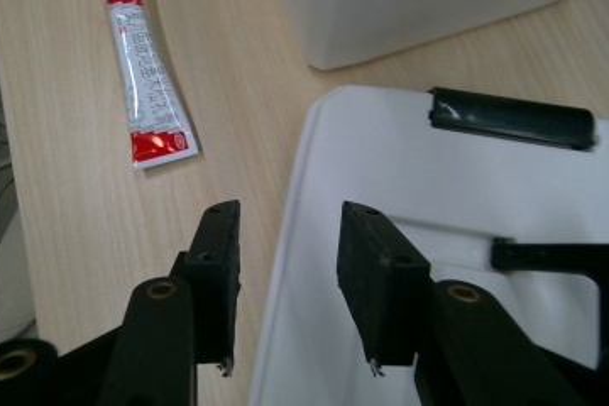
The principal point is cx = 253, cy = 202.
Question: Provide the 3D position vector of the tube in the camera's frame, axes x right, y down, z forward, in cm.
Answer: (-5.4, -6.1, 19.5)

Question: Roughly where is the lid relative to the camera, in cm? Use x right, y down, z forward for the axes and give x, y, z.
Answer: (7.6, -1.1, 16.5)

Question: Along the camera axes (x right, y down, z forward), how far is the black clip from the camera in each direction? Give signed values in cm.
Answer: (11.4, -3.7, 16.0)

